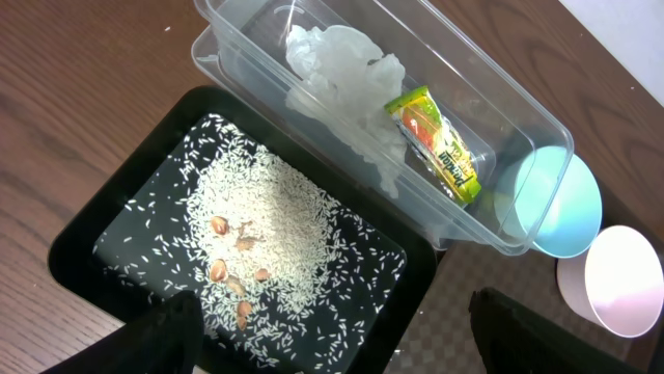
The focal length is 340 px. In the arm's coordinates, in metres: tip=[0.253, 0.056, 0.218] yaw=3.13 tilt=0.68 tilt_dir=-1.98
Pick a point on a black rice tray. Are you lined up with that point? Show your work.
Black rice tray: at (324, 270)
Going straight down, the gripper lands at: (258, 261)
Error right in the picture: about 0.062 m
Error up in the picture: about -0.008 m
Picture right, in the arm's axes = (cos(yaw), sin(yaw)) = (cos(3.13), sin(3.13)) = (-1.000, 0.012)
Picture up, in the arm's axes = (-sin(yaw), cos(yaw)) = (-0.012, -1.000)
Move = error right * picture right + error up * picture up = 0.062 * (-1.000, 0.012) + (-0.008) * (-0.012, -1.000) = (-0.062, 0.009) m
New position = tip + move = (0.253, 0.056) + (-0.062, 0.009) = (0.191, 0.065) m
Length of the move = sqrt((-0.062)^2 + 0.009^2) = 0.063 m
Lined up (within 0.02 m)? 0.063 >= 0.02, so no
